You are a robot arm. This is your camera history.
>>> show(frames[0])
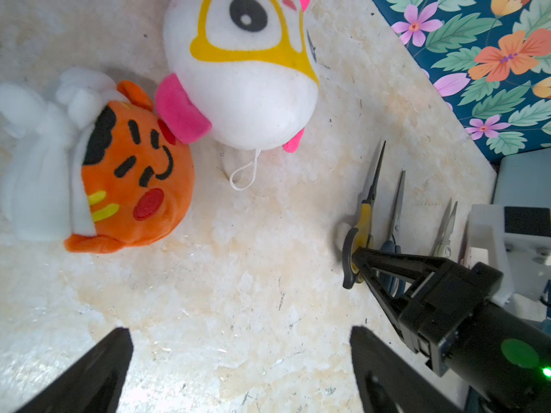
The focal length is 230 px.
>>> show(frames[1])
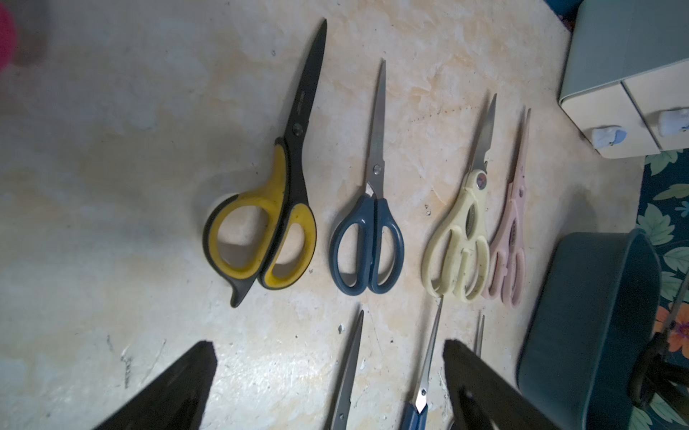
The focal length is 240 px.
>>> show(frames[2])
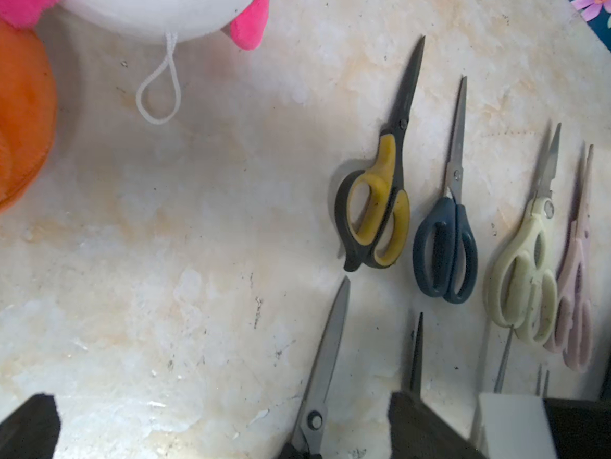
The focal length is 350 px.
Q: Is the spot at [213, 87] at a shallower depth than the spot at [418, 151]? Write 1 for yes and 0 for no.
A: 1
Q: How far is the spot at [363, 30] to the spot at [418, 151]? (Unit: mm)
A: 92 mm
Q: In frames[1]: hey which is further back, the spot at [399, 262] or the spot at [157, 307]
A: the spot at [399, 262]
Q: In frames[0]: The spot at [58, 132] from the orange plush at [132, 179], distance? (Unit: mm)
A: 36 mm
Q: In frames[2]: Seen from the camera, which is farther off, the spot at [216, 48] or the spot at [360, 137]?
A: the spot at [360, 137]
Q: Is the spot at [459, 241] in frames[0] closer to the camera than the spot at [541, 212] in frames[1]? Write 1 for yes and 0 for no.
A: 0
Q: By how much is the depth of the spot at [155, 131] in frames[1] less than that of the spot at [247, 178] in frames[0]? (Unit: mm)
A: 87 mm
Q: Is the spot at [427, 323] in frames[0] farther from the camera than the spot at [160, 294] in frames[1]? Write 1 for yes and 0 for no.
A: 1
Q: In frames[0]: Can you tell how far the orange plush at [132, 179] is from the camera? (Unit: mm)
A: 114 mm
